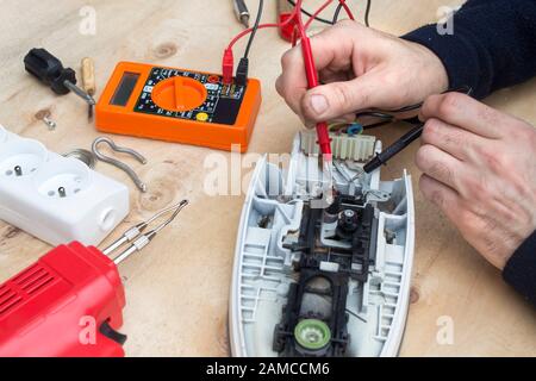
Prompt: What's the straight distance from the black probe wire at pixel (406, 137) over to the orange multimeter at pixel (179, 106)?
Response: It comes to 17.8 cm.

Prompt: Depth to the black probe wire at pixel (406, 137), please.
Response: 67.0 cm, roughly.

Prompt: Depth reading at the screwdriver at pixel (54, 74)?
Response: Its depth is about 75.0 cm.

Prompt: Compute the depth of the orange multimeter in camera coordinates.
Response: 72.8 cm, roughly.

